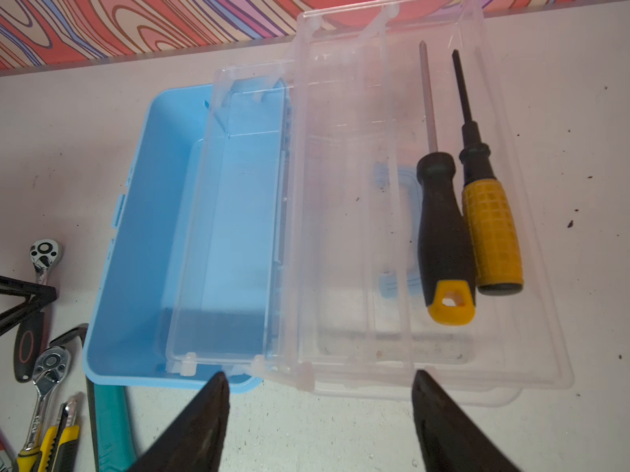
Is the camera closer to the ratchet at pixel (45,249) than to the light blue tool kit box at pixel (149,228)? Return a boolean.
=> false
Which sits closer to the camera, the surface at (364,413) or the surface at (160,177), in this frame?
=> surface at (364,413)
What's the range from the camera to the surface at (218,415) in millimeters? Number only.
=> 83
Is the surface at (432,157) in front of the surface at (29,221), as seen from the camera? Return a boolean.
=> true
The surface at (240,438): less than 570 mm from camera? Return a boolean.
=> true
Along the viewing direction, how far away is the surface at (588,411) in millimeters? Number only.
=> 201
